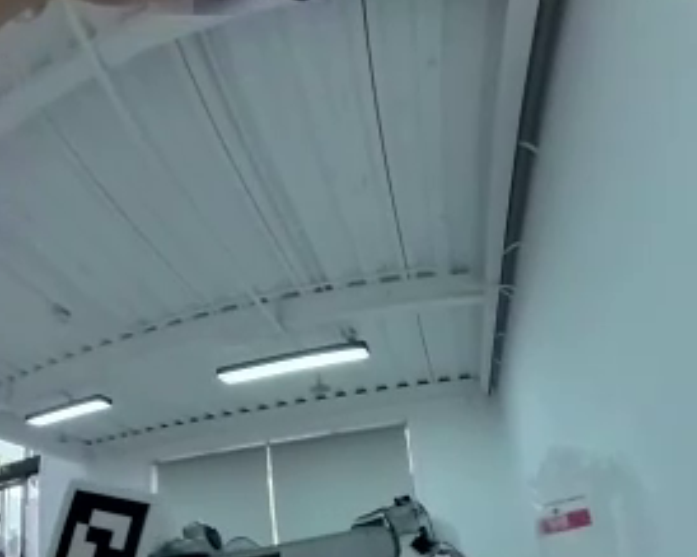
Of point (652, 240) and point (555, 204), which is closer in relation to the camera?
point (652, 240)

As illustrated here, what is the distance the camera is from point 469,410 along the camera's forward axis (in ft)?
13.360

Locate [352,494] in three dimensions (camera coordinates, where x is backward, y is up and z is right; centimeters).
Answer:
(-398.5, -230.7, -11.5)

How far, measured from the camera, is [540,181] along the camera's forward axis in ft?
5.937

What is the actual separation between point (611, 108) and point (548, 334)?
111.9 cm

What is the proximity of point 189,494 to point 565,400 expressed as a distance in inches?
189.80

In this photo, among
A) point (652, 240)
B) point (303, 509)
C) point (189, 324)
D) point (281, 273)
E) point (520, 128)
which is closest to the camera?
point (652, 240)

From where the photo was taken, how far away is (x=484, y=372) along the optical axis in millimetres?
3823

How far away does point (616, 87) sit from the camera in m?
0.940

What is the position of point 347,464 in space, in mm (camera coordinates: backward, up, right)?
(-4171, -2011, -133)

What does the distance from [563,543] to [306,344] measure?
3076mm

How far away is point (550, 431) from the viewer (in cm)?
172.5

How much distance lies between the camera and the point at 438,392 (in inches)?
168.62

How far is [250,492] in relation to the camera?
14.372ft

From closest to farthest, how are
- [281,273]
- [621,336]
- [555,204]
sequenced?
[621,336], [555,204], [281,273]

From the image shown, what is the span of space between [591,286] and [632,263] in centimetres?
32.5

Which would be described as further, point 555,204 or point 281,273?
point 281,273

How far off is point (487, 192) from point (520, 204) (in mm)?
215

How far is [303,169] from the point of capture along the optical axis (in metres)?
2.316

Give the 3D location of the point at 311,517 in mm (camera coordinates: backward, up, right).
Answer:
(-3999, -2545, -609)

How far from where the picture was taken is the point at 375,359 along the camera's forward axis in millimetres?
4019

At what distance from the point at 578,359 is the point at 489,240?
3.978ft
